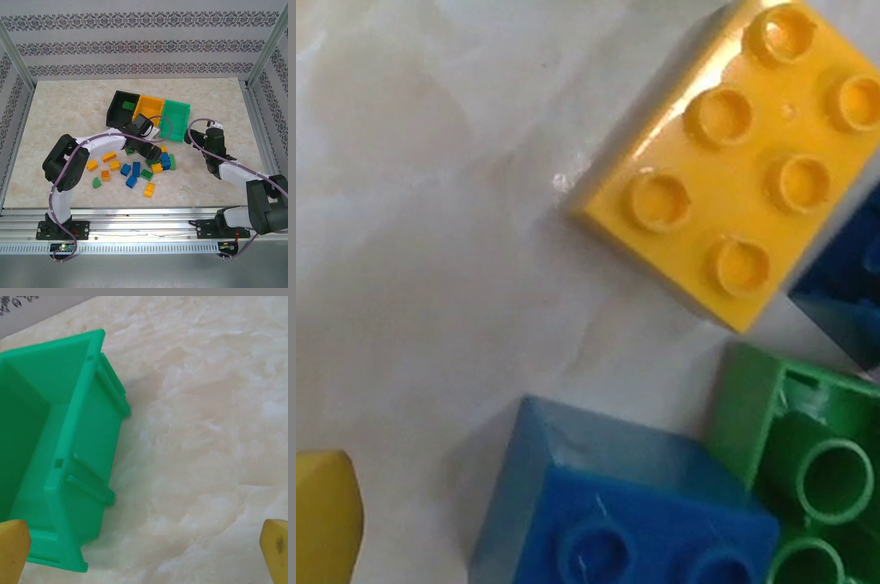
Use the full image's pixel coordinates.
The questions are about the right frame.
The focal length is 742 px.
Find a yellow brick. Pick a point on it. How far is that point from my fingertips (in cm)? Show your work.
Where the fingertips would meet: at (646, 493), depth ≈ 9.4 cm
Yellow brick: at (745, 152), depth ≈ 11.3 cm
Ahead = object depth - fingertip depth = 11.3 - 9.4 = 1.9 cm
Right of the fingertips ≈ 1.5 cm
Down from the fingertips ≈ -4.5 cm
Straight-line distance = √(ahead² + right² + down²) = √(1.9² + 1.5² + (-4.5)²) = 5.1 cm
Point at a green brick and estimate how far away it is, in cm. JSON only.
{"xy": [831, 489], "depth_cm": 11.9}
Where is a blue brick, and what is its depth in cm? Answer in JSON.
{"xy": [617, 558], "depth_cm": 9.0}
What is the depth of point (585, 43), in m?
0.127
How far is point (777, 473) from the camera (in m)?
0.117
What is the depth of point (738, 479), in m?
0.112
